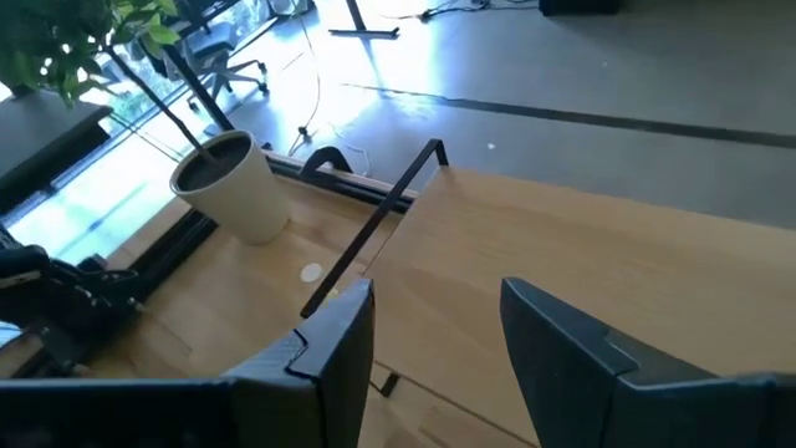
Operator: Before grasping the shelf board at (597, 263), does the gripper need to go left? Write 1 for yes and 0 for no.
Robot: 0
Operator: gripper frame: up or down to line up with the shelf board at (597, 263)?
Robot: Down.
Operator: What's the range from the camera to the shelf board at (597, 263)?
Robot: 29 centimetres.
